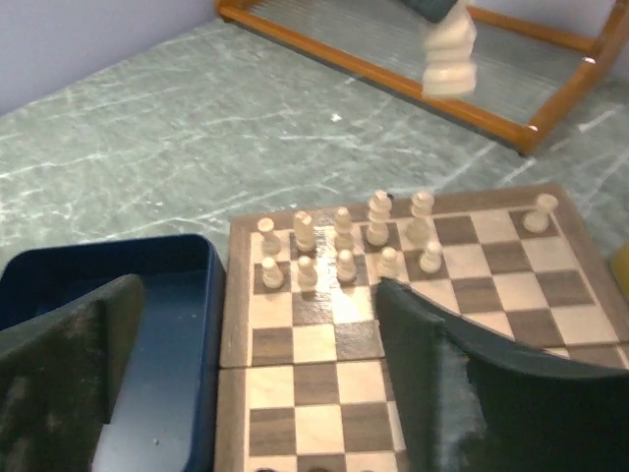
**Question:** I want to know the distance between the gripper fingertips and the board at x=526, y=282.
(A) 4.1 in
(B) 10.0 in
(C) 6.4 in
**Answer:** (B)

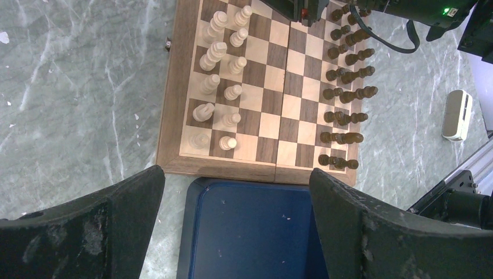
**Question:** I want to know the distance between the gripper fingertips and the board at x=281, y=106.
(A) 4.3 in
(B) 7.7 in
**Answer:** (B)

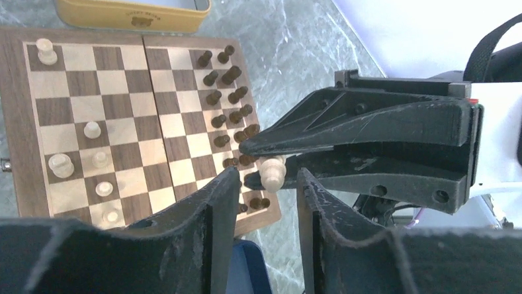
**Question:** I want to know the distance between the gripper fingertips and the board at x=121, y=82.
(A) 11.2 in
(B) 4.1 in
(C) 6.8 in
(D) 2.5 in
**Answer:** (A)

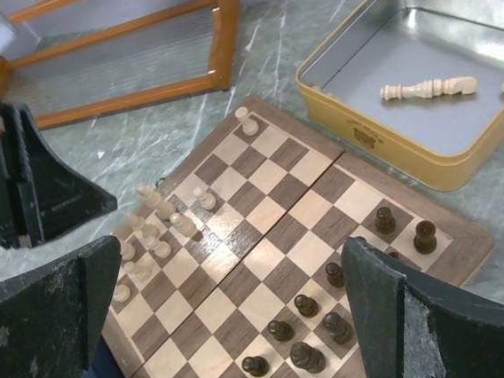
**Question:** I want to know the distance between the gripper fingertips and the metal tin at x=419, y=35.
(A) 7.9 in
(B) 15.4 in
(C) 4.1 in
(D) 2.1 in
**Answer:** (B)

